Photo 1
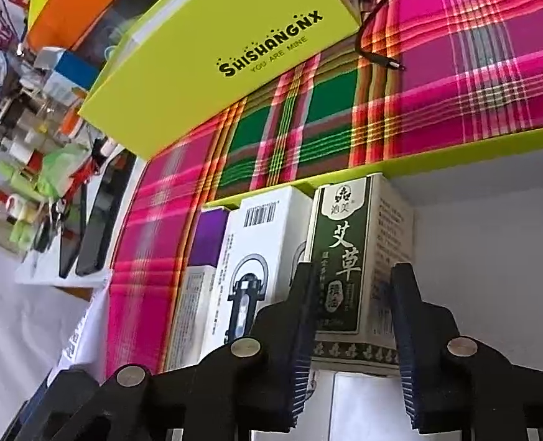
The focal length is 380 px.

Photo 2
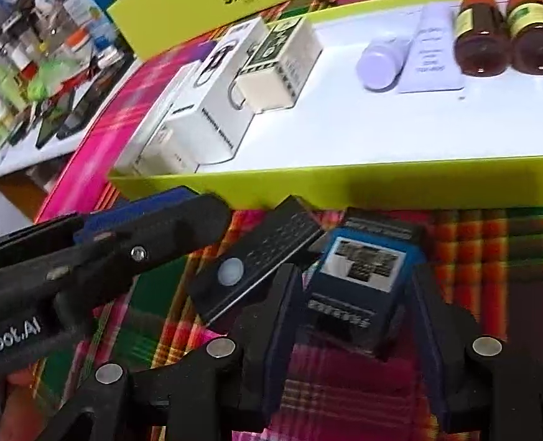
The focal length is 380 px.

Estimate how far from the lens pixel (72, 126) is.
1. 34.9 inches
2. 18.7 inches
2

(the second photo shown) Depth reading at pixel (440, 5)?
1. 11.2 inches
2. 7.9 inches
2

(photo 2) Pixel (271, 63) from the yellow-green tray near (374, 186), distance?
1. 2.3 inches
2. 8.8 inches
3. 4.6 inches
3

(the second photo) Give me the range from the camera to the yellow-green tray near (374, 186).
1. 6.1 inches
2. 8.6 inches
1

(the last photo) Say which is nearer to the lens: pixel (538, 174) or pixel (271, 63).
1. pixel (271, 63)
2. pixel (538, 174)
2

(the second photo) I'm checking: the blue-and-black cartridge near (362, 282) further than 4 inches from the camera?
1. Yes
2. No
1

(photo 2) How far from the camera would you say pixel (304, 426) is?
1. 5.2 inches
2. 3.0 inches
1

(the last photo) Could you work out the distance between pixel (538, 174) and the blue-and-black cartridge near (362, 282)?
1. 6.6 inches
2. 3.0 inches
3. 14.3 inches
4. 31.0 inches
2

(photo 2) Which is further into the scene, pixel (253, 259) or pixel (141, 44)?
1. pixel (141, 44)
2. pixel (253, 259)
1

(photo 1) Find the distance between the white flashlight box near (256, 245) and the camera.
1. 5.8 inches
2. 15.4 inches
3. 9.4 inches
1

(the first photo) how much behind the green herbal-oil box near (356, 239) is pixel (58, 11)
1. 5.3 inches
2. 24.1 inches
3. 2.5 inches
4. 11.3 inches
4

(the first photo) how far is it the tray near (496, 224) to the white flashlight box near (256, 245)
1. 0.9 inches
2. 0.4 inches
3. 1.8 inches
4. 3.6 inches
4

